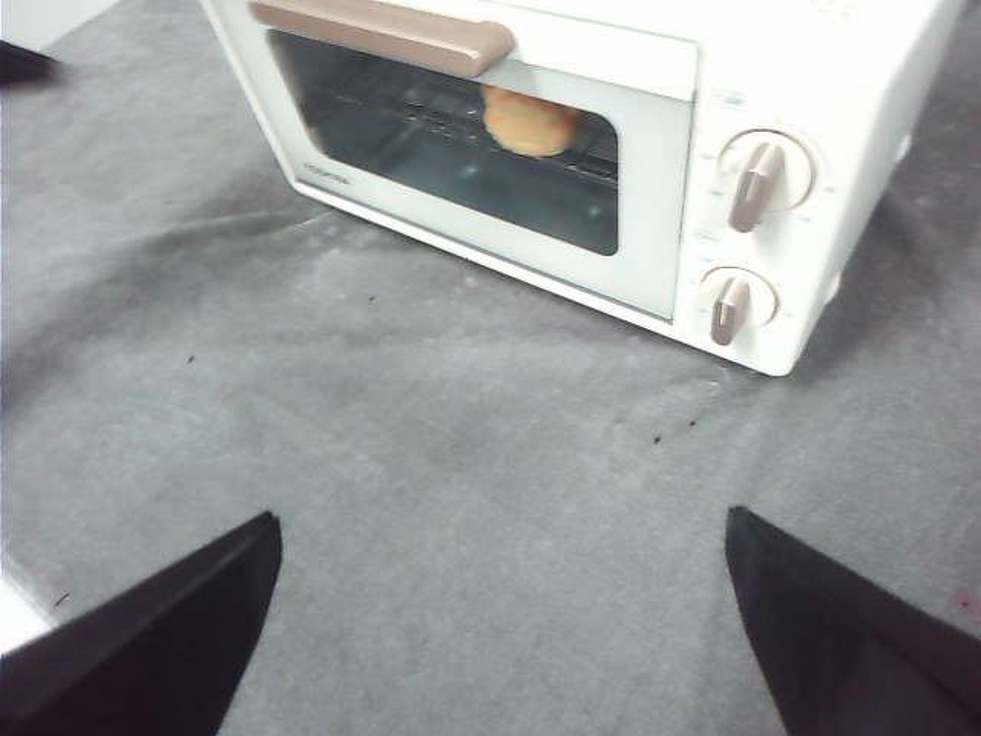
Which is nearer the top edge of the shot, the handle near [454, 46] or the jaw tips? The handle near [454, 46] is closer to the top edge than the jaw tips.
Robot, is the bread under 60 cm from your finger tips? Yep
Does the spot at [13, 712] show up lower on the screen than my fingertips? Yep.
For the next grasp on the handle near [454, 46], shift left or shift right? Left, I think.
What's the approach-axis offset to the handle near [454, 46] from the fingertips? I'd say 21.1 cm.
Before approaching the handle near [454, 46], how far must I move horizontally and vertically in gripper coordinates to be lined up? It's 2.0 cm left and 9.1 cm up.
